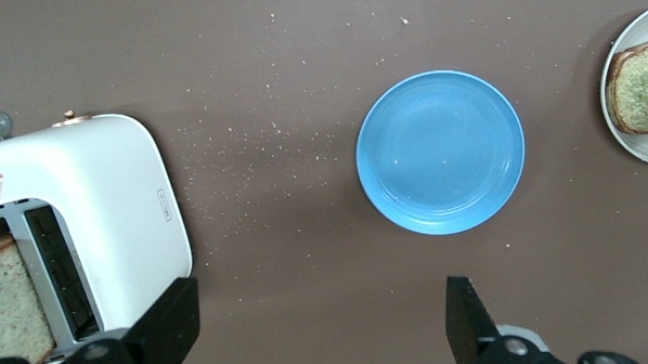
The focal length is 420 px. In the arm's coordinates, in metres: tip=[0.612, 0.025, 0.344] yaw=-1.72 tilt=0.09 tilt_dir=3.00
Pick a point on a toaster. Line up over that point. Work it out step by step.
Toaster: at (104, 189)
Spot straight below the gripper: (341, 127)
Gap right in the picture ≈ -0.215 m
Gap up in the picture ≈ -0.029 m
Picture right, in the arm's axes = (cos(yaw), sin(yaw)) = (cos(-1.72), sin(-1.72)) = (-0.149, -0.989)
Picture up, in the arm's axes = (-sin(yaw), cos(yaw)) = (0.989, -0.149)
Move = gap right · picture right + gap up · picture up = -0.215 · (-0.149, -0.989) + (-0.029) · (0.989, -0.149) = (0.003, 0.217) m
New position = tip + move = (0.612, 0.025) + (0.003, 0.217) = (0.615, 0.242) m
Distance to move = √(0.003² + 0.217²) = 0.217 m
Lined up before moving (within 0.02 m)? 0.217 ≥ 0.02, so no
